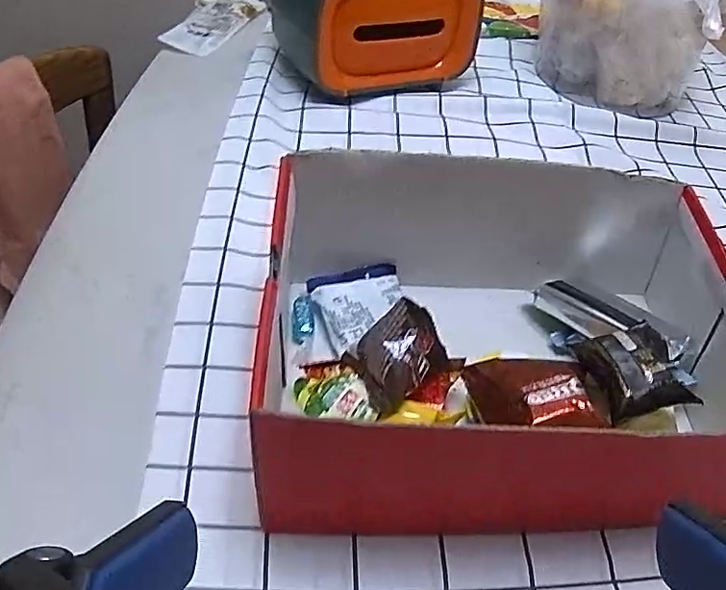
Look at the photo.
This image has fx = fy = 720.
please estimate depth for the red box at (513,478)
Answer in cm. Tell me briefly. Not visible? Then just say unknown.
Its depth is about 33.2 centimeters.
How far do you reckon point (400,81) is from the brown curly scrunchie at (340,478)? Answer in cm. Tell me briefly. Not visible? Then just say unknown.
unknown
